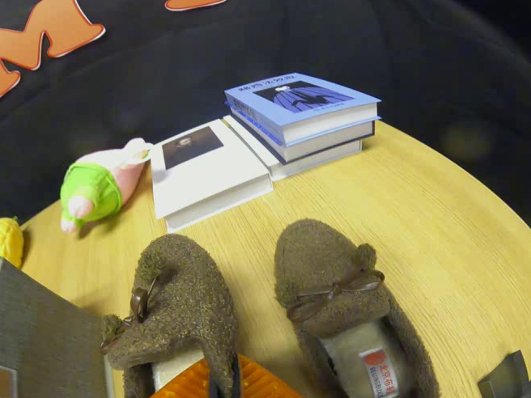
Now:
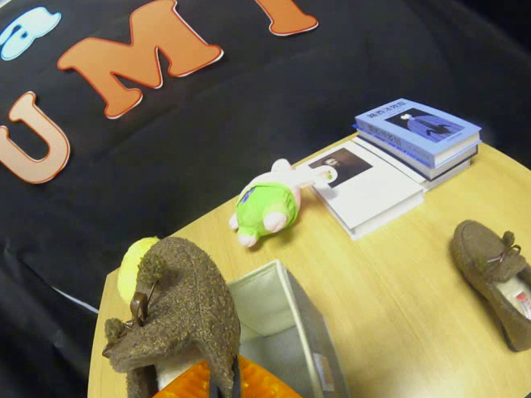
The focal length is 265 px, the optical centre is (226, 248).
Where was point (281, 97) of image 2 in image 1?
[157, 71]
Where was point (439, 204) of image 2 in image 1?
[293, 195]
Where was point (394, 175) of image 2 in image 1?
[243, 156]
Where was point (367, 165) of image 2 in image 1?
[218, 144]
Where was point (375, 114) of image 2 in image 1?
[248, 87]
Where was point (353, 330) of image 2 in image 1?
hidden
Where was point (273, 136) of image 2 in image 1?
[142, 113]
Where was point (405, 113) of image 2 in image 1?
[283, 85]
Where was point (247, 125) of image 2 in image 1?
[115, 102]
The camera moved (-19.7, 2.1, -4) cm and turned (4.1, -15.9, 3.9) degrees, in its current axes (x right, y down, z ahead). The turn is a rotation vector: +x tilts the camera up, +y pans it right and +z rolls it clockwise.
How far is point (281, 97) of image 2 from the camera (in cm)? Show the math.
Same point in image 1: (157, 71)
Lens distortion: too large to triangulate
Depth by eye ≈ 58.2 cm
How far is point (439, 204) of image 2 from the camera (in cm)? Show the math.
Same point in image 1: (293, 195)
Lens distortion: too large to triangulate
Depth by eye ≈ 35.4 cm
